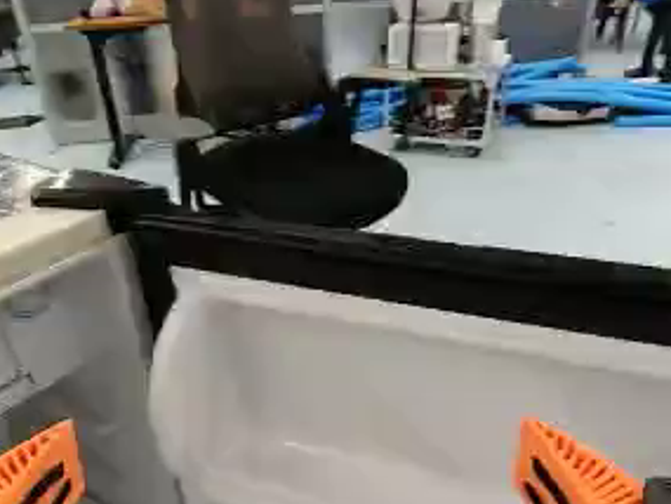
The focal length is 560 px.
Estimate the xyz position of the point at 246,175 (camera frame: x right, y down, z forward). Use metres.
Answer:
(-0.230, -0.191, 1.438)

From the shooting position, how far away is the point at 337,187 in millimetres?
1393

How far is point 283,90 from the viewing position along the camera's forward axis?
1590 mm

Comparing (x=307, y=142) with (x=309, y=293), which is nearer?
(x=309, y=293)

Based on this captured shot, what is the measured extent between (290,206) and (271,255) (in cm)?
96.7

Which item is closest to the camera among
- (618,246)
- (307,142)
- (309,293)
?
(309,293)

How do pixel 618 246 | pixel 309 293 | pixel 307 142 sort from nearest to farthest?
pixel 309 293 → pixel 307 142 → pixel 618 246

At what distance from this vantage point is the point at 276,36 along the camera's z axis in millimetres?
1593

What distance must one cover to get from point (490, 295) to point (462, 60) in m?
2.873

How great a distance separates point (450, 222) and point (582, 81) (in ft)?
6.082

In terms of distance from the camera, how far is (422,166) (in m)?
2.860

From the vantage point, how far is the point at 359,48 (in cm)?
364.1

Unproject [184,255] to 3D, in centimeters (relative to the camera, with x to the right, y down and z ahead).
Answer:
(-9.9, 0.3, 36.4)

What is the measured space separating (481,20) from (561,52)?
1268 millimetres

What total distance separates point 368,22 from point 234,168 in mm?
2463

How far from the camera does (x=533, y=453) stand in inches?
6.54

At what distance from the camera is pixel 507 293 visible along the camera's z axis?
302 millimetres

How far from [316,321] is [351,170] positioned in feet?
3.852

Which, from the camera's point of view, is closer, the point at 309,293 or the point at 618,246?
the point at 309,293

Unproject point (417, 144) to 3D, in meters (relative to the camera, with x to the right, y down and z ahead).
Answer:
(0.438, -0.572, 3.169)

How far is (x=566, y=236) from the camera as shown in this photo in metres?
2.134

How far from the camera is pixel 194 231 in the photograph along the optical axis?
1.163 ft
